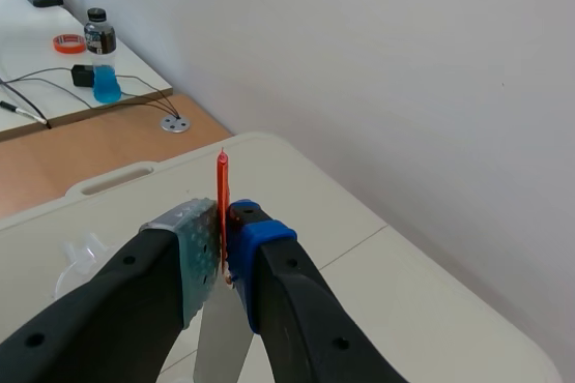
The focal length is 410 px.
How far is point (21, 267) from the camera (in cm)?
44.6
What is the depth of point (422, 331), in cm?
47.0
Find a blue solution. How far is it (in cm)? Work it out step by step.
Position in the image: (107, 91)
Endpoints: (107, 65), (107, 102)
Size in the image = 102 − 65 = 37 px
Actual size ≈ 9.2 cm
Distance from the camera = focal length × actual size ÷ size in the image = 410 × 9.2 ÷ 37 = 101.9 cm
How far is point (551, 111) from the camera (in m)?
0.499
